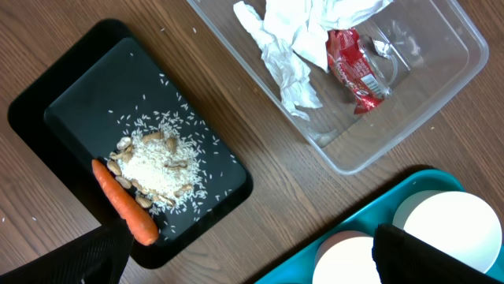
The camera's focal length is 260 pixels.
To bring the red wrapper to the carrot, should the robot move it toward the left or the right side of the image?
left
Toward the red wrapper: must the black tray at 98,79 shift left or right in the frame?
right
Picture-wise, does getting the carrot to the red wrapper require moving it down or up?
up
